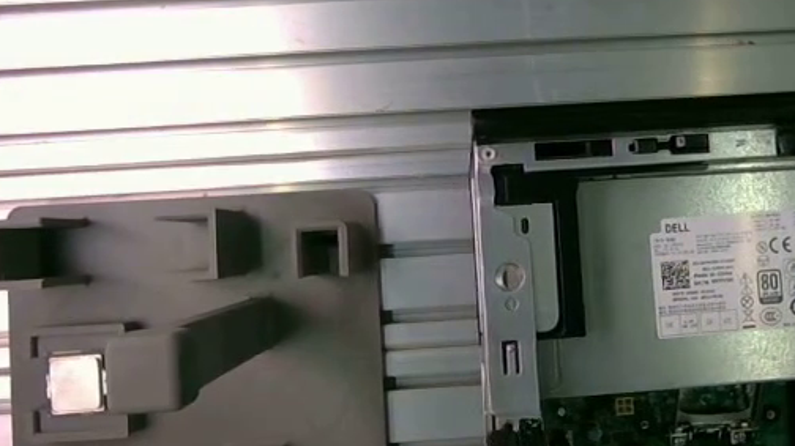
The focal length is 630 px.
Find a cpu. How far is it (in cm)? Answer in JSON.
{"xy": [76, 383], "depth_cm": 35.2}
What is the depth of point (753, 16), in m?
0.39
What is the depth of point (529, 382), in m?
0.21
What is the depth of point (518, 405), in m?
0.21
